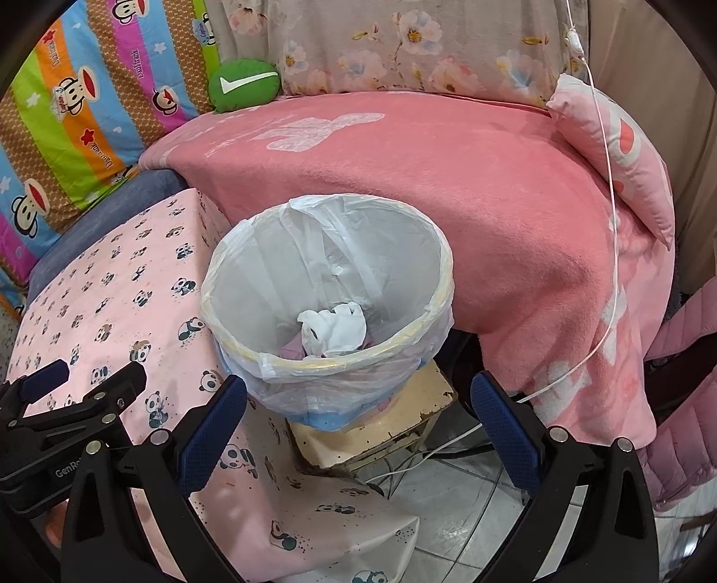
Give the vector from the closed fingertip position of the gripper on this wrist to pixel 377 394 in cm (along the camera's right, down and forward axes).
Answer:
(1.6, 5.1, 12.5)

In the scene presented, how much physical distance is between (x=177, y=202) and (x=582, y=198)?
2.285 feet

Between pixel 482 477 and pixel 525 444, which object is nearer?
pixel 525 444

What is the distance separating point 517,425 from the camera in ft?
0.232

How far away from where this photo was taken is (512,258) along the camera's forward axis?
10.32 inches

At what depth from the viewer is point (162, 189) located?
2.159 feet

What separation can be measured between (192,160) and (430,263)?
0.644 m

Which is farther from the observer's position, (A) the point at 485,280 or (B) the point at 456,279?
(B) the point at 456,279

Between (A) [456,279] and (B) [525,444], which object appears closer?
(B) [525,444]

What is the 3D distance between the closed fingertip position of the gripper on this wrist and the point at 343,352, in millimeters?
257

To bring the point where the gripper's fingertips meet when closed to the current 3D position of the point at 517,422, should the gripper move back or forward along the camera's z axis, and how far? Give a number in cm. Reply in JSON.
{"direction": "back", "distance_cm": 5.8}

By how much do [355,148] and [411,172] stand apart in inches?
4.92

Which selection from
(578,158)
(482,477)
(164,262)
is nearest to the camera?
(164,262)

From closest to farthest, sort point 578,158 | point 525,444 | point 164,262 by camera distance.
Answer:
1. point 525,444
2. point 164,262
3. point 578,158

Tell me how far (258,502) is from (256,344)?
0.208 m

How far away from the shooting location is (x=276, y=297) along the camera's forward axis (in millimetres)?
373

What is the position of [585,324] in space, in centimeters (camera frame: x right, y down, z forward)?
(24.1, 2.4, 22.4)

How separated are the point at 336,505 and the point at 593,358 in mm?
327

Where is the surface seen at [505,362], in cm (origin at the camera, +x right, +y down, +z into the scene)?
(18.8, 7.8, 32.0)

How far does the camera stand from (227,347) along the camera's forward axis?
19.5 cm

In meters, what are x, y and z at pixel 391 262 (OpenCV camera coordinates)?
(0.041, -0.053, 0.367)

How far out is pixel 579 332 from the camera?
233mm

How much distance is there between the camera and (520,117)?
1.647ft

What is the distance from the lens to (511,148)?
355 mm

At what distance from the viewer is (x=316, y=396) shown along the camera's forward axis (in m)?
0.220

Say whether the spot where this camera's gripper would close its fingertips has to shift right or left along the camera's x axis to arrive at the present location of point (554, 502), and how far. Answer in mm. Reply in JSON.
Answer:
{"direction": "right", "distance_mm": 44}

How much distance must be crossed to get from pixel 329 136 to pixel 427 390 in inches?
18.57
